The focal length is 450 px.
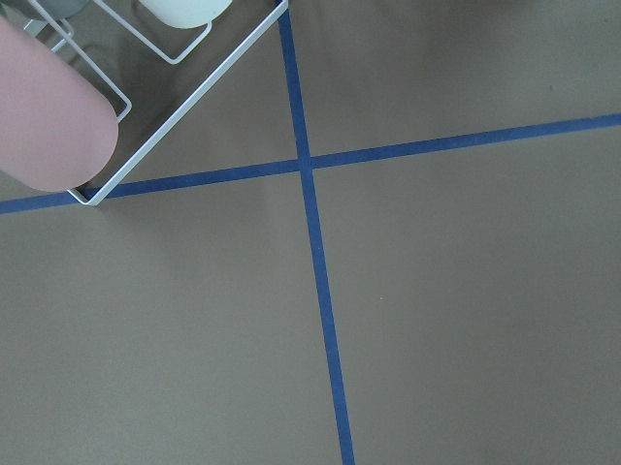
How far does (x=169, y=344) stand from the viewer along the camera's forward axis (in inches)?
14.10

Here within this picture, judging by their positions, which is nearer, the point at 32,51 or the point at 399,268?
the point at 32,51

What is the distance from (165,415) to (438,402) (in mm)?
218

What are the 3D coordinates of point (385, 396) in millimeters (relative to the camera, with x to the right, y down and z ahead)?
(60, 129, 361)

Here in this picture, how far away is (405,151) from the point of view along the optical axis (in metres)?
0.360

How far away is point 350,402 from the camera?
36.1 centimetres

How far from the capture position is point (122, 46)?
355 mm

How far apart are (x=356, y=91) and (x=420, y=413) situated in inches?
10.33

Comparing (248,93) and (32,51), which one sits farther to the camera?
(248,93)

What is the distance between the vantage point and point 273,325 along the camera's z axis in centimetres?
35.9

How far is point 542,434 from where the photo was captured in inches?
14.29

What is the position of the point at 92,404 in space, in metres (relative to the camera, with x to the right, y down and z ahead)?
(-0.173, 0.135, 0.357)

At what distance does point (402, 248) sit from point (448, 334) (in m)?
0.079

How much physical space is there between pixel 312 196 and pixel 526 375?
0.224 metres

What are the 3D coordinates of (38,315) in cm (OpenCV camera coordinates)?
(-21.6, 6.4, 35.6)

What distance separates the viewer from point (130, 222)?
14.06 inches

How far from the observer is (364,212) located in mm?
360

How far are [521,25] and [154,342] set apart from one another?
1.270 feet

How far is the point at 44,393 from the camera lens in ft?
1.170

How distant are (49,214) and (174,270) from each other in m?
0.108
